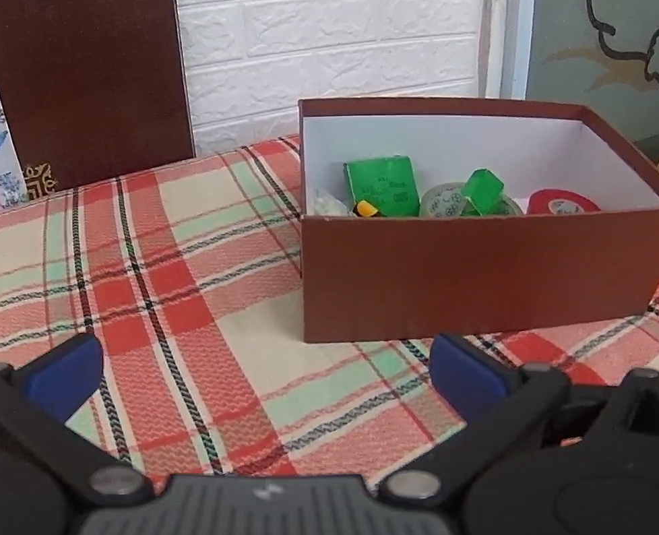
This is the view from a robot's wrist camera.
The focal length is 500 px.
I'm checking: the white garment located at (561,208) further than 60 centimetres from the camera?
Not in frame.

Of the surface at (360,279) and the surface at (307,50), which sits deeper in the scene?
surface at (307,50)

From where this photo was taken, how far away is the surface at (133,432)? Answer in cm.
28.2

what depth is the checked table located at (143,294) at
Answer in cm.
38.3

